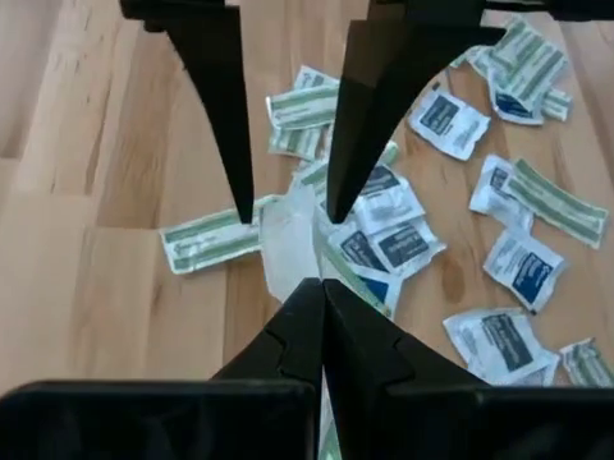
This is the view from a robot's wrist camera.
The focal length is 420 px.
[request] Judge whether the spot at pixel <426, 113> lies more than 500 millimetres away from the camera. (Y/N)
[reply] N
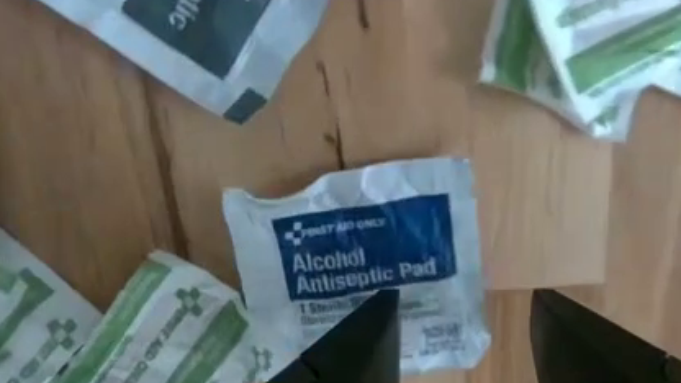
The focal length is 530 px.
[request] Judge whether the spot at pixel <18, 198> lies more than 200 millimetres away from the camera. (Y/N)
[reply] N
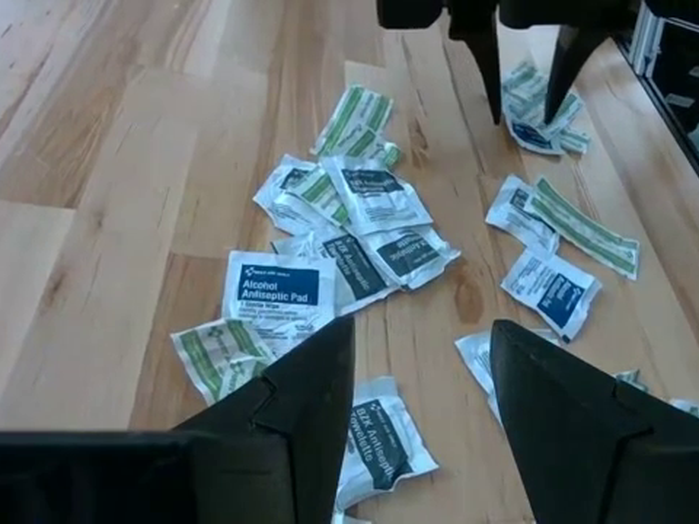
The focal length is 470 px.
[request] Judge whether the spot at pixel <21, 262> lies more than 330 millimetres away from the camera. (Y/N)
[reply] N
